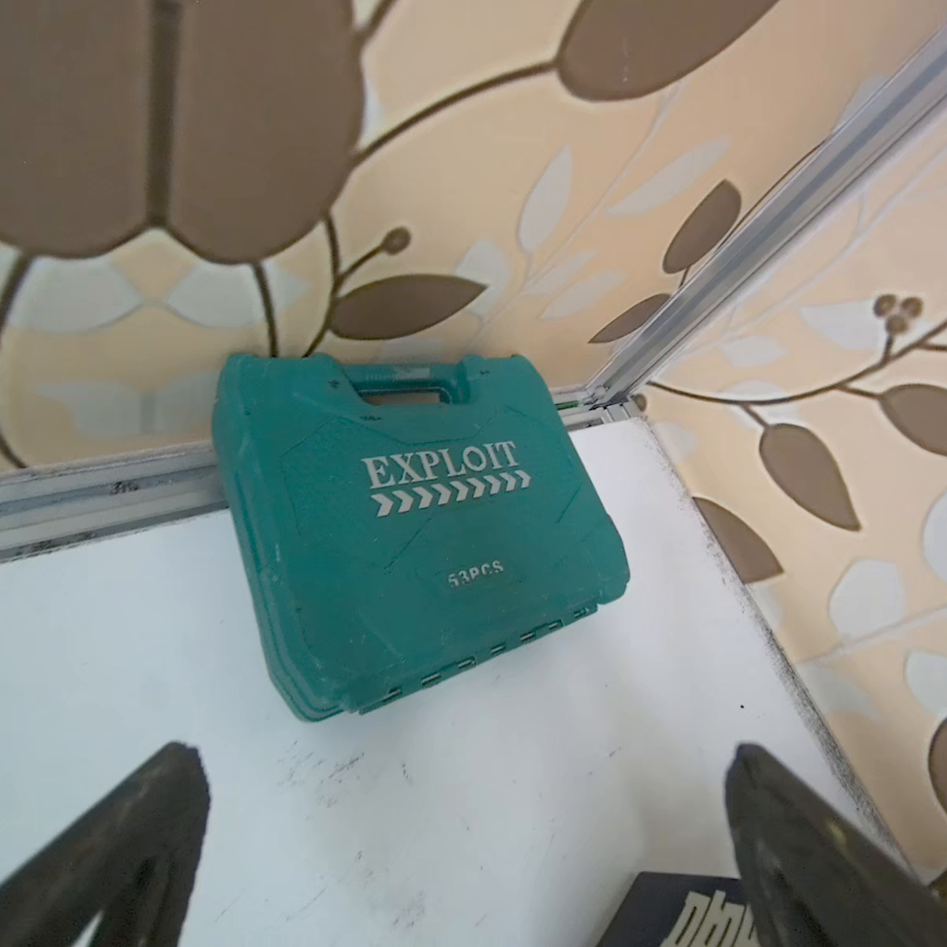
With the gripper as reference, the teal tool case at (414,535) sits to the left.
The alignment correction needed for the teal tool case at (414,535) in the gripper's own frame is 0.028 m to the left and 0.076 m down.
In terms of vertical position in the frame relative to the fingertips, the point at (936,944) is further down.
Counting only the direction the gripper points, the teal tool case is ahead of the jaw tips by 0.187 m.
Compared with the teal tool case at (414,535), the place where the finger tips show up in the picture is lower.
